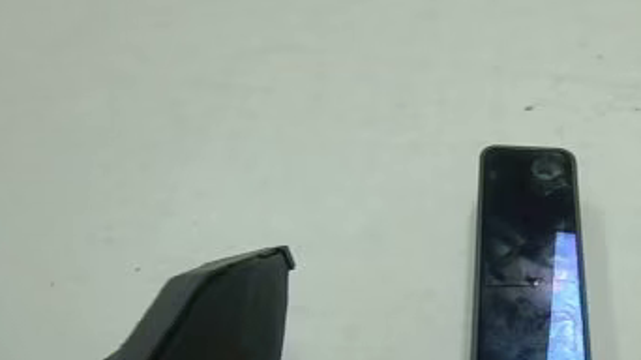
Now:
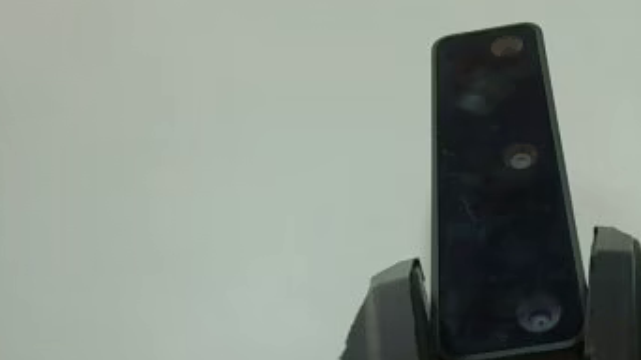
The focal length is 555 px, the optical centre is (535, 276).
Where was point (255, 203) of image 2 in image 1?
[247, 217]
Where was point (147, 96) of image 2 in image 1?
[129, 93]
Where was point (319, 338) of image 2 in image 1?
out of view
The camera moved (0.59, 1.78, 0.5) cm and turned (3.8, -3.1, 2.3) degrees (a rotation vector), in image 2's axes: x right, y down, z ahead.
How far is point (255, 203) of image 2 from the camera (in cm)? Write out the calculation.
Match in image 1: (247, 217)
Lens distortion: small
Corrected for the turn = (247, 217) rotated by (-3.8, 3.1, -2.3) degrees = (284, 266)
Shift in y = 266 - 203 = 63 px
Pixels from centre = 266 - 276 = -10 px
Depth = (focal length * move down - pixels from centre * move ahead) / shift = (555 * 1.78 - (-10) * 0.5) / 63 = (987.9 - (-5)) / 63 = 992.9 / 63 = 15.8 cm
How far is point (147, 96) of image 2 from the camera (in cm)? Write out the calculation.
Match in image 1: (129, 93)
Lens distortion: small
Corrected for the turn = (129, 93) rotated by (-3.8, 3.1, -2.3) degrees = (174, 154)
Shift in y = 154 - 96 = 58 px
Pixels from centre = 154 - 276 = -122 px
Depth = (focal length * move down - pixels from centre * move ahead) / shift = (555 * 1.78 - (-122) * 0.5) / 58 = (987.9 - (-61)) / 58 = 1048.9 / 58 = 18.1 cm
